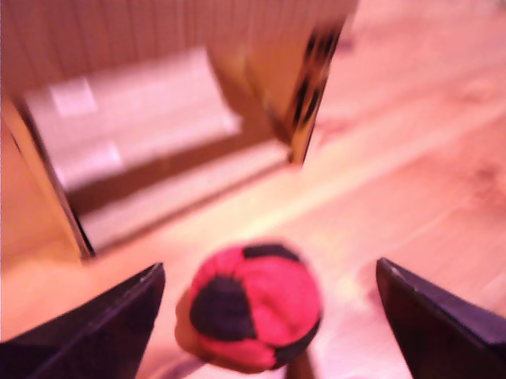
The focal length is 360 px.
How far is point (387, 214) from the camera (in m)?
0.232
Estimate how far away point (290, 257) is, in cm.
15.8
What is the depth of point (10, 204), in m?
0.207
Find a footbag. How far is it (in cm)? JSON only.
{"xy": [251, 309], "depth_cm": 14.7}
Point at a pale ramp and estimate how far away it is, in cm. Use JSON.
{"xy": [135, 118], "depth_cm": 21.2}
